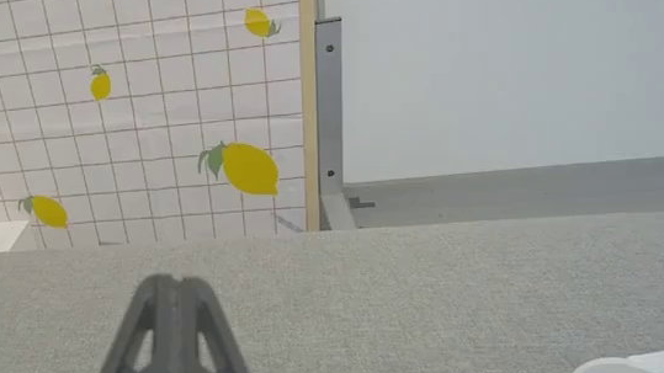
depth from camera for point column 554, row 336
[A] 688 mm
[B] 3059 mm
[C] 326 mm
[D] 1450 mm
[C]
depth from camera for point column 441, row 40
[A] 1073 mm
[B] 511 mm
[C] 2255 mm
[A]
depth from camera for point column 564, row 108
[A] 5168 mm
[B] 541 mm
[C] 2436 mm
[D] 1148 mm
[D]
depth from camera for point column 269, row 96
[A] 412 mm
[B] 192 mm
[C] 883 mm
[C]
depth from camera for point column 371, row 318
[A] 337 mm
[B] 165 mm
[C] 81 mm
[A]
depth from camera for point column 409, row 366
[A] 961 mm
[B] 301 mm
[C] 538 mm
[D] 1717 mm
[B]
